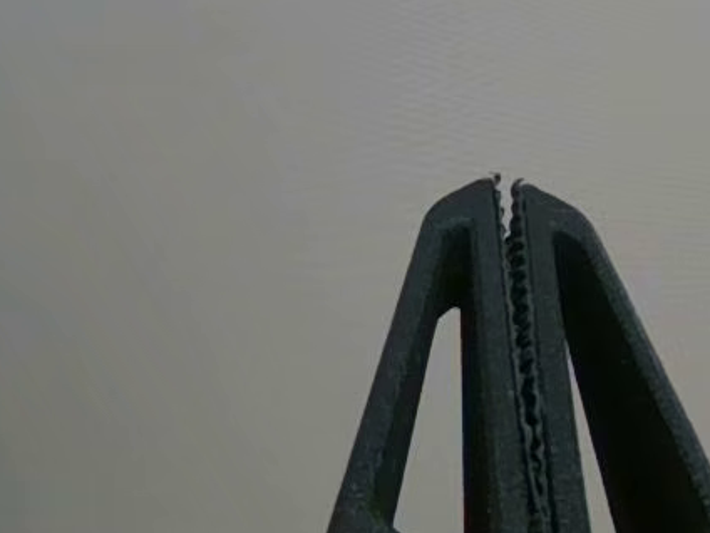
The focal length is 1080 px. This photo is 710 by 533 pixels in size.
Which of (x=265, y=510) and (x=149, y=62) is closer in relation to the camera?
(x=149, y=62)

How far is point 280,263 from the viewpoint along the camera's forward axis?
0.557m

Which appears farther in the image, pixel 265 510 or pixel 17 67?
pixel 265 510

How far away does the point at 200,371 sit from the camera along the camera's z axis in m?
0.611

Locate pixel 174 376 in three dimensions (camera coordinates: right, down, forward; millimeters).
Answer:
(-100, 62, 615)

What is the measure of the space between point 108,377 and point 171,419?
0.045 meters

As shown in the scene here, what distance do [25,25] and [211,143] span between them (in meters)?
0.098

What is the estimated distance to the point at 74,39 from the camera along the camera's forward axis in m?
0.495

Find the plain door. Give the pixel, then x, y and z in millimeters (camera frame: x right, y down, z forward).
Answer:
(161, 86), at (-88, -84, 503)

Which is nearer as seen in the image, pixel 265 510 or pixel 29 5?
pixel 29 5

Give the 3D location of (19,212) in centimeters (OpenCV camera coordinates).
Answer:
(-17.0, -2.8, 55.6)

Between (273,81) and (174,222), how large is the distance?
9.9 cm

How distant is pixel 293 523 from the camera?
0.682 metres

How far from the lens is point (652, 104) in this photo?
1.572ft

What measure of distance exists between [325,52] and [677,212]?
18.5 cm

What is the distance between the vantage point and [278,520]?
26.83 inches

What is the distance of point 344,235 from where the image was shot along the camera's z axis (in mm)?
542

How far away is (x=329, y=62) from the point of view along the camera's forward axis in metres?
0.486
